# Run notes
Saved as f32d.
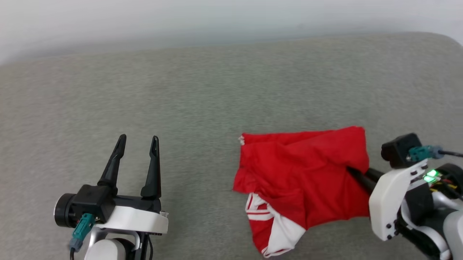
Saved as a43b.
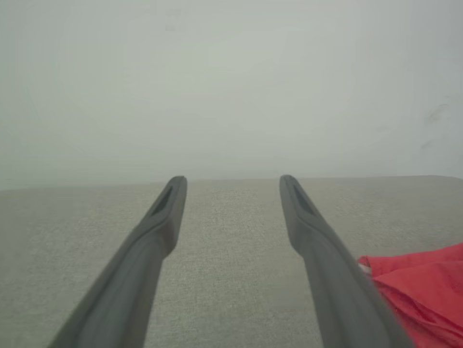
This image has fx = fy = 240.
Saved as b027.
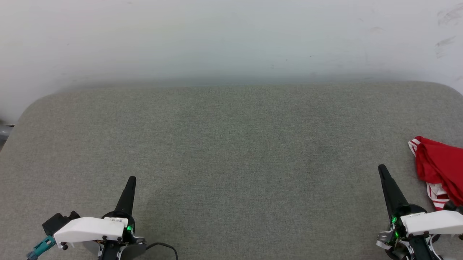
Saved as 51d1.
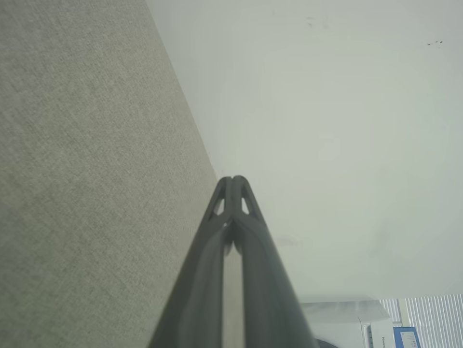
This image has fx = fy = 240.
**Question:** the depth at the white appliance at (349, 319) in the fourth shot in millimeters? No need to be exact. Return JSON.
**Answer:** {"result_mm": 987}

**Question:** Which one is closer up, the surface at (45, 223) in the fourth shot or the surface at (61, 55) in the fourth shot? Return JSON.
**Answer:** {"result": "surface at (45, 223) in the fourth shot"}

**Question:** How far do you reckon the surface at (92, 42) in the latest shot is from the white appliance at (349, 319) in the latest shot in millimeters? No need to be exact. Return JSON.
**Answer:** {"result_mm": 1236}

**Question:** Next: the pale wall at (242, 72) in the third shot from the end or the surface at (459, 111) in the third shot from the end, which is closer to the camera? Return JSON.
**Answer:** {"result": "pale wall at (242, 72) in the third shot from the end"}

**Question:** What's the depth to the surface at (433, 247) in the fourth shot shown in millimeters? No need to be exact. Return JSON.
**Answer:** {"result_mm": 800}

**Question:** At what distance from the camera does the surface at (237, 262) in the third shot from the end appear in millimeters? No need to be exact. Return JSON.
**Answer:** {"result_mm": 265}

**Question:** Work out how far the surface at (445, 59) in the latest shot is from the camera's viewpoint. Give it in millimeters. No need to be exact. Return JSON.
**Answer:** {"result_mm": 475}

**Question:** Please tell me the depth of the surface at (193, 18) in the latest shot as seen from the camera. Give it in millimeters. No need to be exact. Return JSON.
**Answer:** {"result_mm": 487}

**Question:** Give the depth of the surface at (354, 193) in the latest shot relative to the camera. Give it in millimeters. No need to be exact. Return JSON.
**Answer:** {"result_mm": 732}

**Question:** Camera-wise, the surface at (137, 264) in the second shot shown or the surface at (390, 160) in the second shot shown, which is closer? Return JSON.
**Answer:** {"result": "surface at (137, 264) in the second shot shown"}

